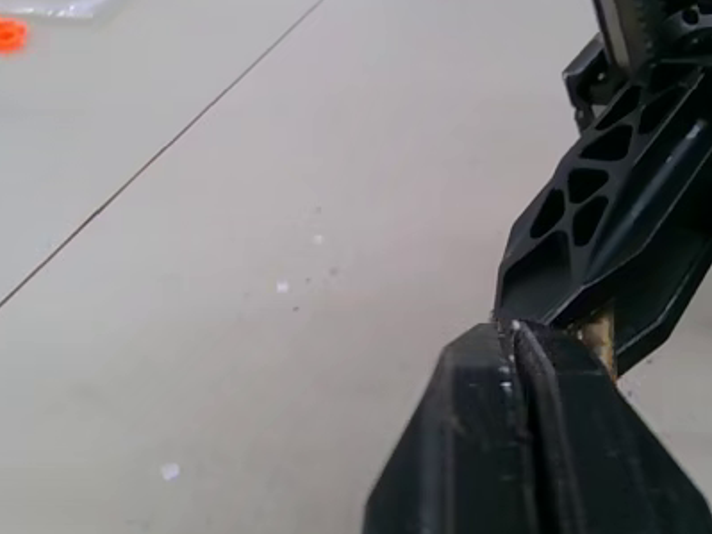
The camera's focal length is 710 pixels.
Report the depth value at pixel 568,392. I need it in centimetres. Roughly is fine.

7 cm

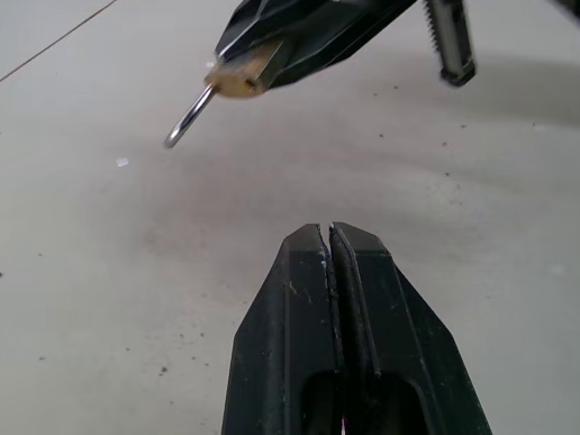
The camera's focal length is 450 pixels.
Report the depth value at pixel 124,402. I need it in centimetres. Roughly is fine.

13 cm

